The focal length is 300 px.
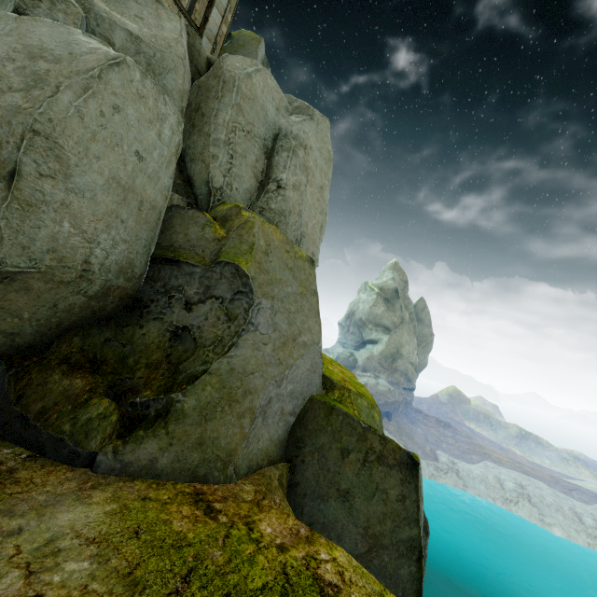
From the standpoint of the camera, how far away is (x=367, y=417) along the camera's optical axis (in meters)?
9.75

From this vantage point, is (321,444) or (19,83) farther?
(321,444)

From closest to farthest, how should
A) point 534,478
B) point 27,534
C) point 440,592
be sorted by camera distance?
point 27,534 → point 440,592 → point 534,478

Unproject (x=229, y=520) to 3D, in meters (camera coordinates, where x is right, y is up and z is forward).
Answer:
(-1.14, -3.66, 4.91)

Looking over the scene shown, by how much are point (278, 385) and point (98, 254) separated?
506 centimetres

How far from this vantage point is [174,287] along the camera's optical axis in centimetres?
775

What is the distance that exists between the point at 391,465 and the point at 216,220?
8.62 m

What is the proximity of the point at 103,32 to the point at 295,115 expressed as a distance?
9.06 metres

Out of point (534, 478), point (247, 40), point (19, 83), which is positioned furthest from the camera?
point (534, 478)

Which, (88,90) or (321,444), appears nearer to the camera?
(88,90)

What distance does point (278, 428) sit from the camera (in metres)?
7.74

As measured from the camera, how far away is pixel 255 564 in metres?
4.19

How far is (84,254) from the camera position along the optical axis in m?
5.84

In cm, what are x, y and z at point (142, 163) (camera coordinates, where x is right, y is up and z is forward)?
(-343, 296, 656)

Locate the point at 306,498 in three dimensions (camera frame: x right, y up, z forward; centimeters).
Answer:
(19, -485, 723)

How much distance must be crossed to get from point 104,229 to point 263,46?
2137 centimetres

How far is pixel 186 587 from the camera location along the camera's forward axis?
3580mm

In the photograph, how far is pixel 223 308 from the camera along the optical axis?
7.68 m

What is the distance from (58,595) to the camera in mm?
3100

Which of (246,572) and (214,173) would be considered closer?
(246,572)

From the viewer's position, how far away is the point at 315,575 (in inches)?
171

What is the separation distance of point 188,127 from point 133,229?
6680mm

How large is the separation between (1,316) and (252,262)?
5040 millimetres
